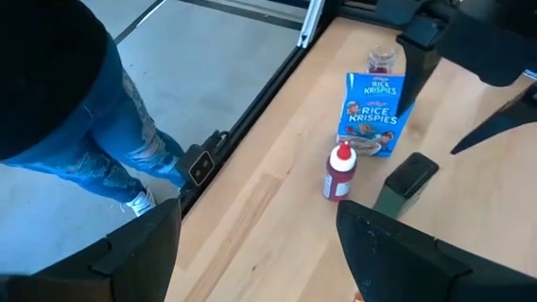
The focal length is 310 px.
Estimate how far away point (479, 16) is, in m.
0.171
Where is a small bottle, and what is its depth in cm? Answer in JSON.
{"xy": [342, 157], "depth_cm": 34.1}
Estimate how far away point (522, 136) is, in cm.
41.4
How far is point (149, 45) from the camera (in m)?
2.077
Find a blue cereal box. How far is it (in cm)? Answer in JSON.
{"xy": [372, 125], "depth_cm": 38.7}
